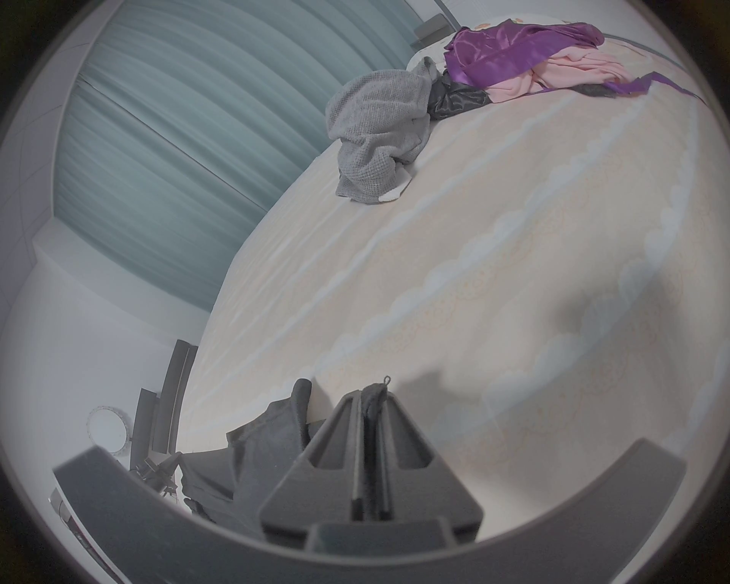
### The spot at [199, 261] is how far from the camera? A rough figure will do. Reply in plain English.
Relative to the camera, the spot at [199, 261] sits at a depth of 151cm.

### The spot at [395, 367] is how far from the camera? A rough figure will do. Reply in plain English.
Relative to the camera, the spot at [395, 367] sits at a depth of 11cm.

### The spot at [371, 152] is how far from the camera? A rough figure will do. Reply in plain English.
Relative to the camera, the spot at [371, 152] sits at a depth of 18cm.

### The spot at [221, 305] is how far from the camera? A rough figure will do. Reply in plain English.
Relative to the camera, the spot at [221, 305] sits at a depth of 68cm.

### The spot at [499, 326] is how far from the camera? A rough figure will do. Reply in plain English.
Relative to the camera, the spot at [499, 326] sits at a depth of 9cm.

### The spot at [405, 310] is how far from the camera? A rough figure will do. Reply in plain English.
Relative to the camera, the spot at [405, 310] sits at a depth of 13cm.

